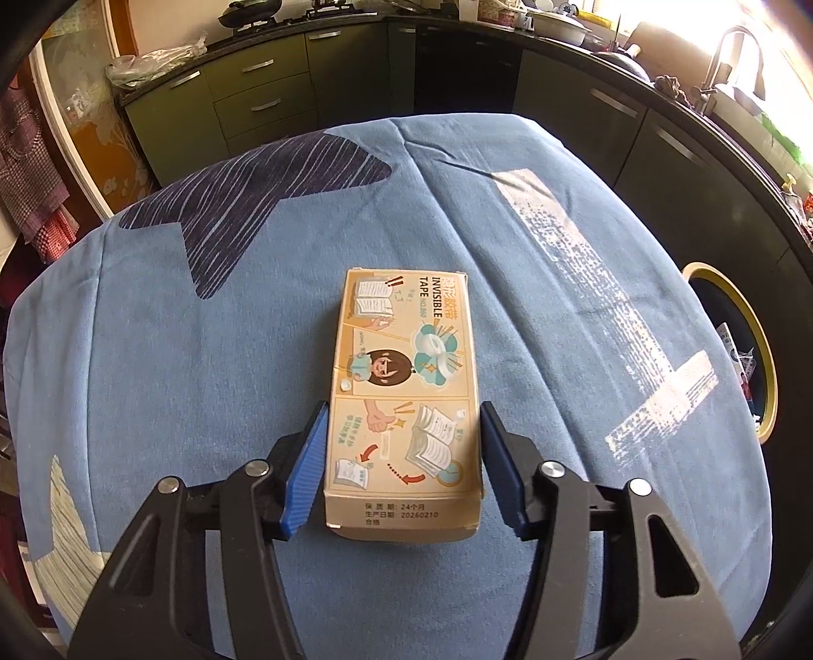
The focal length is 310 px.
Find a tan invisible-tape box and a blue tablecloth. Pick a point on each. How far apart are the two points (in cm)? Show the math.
Tan invisible-tape box: at (404, 401), depth ≈ 11.2 cm
Blue tablecloth: at (204, 356), depth ≈ 13.4 cm
Gap in the image plane ≈ 10.2 cm
Depth gap = 13.4 - 11.2 = 2.2 cm
Straight-line distance = √(gap in the image plane² + depth gap²) = √(10.2² + 2.2²) = 10.4 cm
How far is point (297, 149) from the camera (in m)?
0.190
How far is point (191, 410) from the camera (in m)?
0.121
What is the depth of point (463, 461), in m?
0.101
